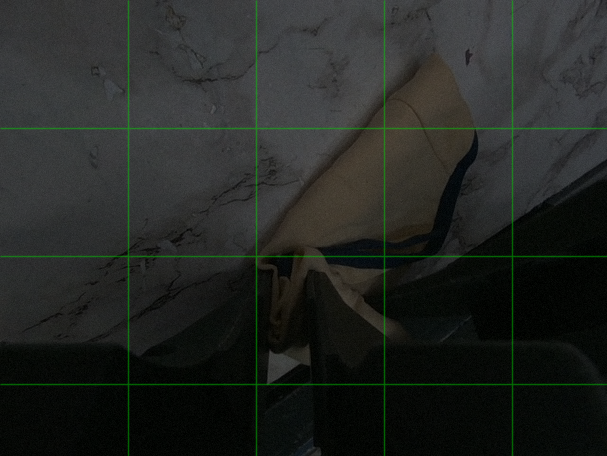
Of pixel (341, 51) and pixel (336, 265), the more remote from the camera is pixel (336, 265).
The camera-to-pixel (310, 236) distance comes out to 15.1 cm.
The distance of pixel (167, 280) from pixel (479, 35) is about 18.0 cm.
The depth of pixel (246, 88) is 11.6 cm.
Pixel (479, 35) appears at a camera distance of 17.8 cm.
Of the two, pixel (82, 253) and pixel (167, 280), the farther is pixel (167, 280).
